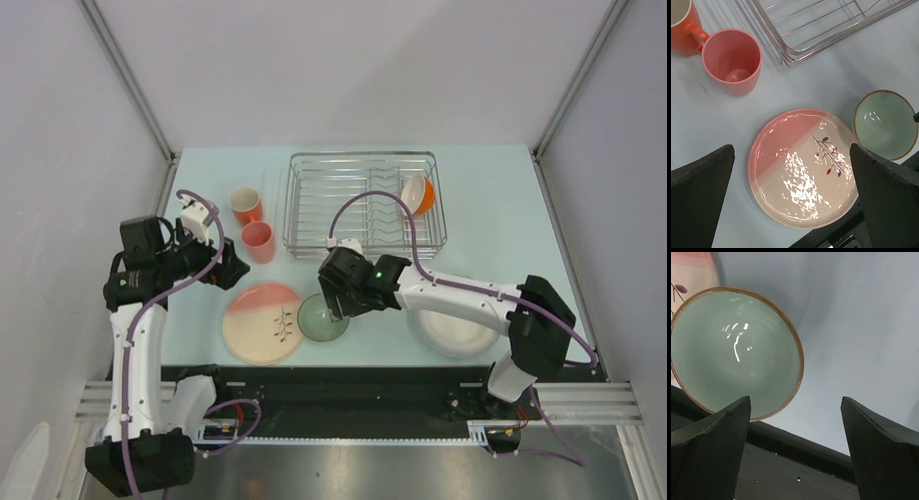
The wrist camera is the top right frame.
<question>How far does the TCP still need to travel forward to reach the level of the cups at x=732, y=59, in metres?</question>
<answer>Around 0.213 m forward.</answer>
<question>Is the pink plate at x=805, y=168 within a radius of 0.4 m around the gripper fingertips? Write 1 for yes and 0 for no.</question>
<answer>1</answer>
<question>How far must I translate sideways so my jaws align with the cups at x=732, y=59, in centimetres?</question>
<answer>My estimate is 9.8 cm left.</answer>
